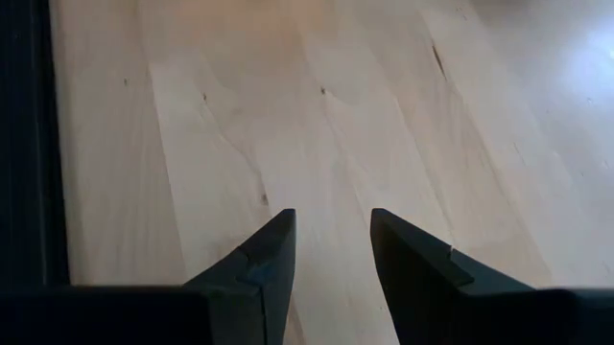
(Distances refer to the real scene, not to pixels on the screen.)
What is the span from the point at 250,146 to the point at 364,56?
0.104m

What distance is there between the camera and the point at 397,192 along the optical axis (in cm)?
18.7

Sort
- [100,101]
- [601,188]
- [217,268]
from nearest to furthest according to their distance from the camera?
[217,268], [100,101], [601,188]

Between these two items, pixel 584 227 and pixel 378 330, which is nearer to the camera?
pixel 378 330

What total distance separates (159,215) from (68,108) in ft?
0.269

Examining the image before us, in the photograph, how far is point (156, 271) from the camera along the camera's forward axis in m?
0.155

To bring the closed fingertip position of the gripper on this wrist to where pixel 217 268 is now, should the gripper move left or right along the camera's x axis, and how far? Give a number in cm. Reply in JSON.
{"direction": "left", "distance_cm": 2.9}

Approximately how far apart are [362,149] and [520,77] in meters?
0.144

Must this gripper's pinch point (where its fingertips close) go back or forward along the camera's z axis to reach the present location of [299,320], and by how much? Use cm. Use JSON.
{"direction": "forward", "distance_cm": 4.8}

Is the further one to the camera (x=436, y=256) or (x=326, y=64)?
(x=326, y=64)

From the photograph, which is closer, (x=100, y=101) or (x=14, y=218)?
(x=14, y=218)

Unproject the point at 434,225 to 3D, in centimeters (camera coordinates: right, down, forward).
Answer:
(7.6, 3.2, 18.3)

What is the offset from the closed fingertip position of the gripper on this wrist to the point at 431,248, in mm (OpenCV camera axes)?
(20, 0, -35)

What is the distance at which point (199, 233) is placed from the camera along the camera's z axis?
0.164 metres

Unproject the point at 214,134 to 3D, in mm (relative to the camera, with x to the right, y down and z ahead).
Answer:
(-54, -22, 183)

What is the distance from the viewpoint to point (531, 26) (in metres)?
0.249

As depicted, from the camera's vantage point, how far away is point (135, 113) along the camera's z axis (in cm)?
18.1

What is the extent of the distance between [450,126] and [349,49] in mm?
87

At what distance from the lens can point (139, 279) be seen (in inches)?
6.03

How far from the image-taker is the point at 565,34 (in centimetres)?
25.3

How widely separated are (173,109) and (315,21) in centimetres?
11.5

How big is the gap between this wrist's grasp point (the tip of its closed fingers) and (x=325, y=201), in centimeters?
7.0

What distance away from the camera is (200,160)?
0.177 metres

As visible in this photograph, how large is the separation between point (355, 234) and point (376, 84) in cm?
10.3

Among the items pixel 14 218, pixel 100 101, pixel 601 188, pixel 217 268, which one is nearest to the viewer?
pixel 217 268

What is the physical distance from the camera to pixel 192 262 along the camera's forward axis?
15.9cm

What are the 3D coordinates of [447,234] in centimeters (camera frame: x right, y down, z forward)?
(8.3, 3.7, 18.2)
